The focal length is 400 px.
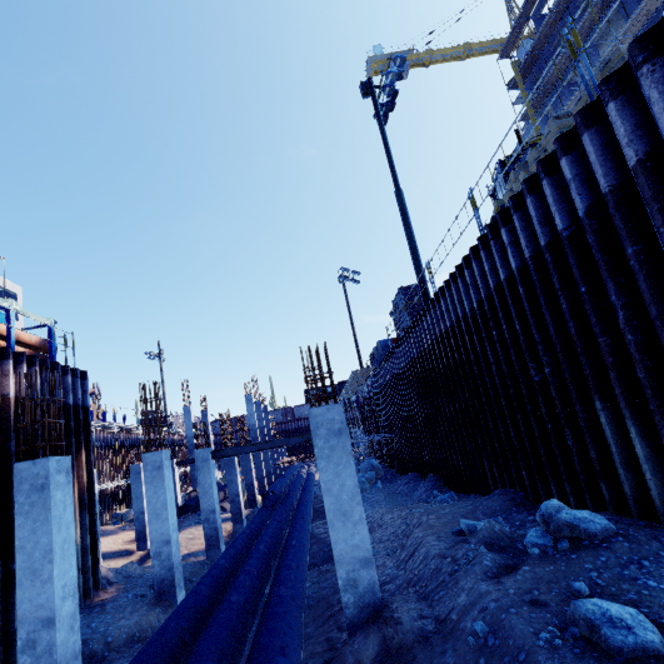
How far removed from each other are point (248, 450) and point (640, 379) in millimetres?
13763

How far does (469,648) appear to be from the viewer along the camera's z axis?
4.44 metres

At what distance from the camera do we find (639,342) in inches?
219

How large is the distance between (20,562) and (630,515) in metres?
9.56

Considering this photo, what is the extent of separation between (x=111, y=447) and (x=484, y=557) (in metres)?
30.2

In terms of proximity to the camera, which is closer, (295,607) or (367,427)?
(295,607)

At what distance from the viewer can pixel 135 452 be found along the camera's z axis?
107 ft

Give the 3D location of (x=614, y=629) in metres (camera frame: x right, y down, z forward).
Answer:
(2.64, 2.81, 3.80)

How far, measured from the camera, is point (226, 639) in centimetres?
509

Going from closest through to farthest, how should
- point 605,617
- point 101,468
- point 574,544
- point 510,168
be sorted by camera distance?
point 605,617
point 574,544
point 510,168
point 101,468

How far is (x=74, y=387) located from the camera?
12.4 metres

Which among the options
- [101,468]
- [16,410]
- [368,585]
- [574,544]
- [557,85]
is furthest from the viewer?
[557,85]

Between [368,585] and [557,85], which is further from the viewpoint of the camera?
[557,85]

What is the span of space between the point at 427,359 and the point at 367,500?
7516mm

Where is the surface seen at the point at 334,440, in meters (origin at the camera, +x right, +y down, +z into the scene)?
(0.02, 1.82, 6.56)

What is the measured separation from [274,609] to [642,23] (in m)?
42.5

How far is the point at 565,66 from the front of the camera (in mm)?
38671

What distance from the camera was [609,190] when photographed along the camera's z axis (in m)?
5.64

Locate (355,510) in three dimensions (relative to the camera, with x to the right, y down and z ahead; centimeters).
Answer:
(36, 287, 628)

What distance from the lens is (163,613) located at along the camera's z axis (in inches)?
372

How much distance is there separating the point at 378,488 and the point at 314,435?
1586 centimetres

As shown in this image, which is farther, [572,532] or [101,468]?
[101,468]

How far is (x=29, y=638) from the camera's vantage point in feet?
18.3
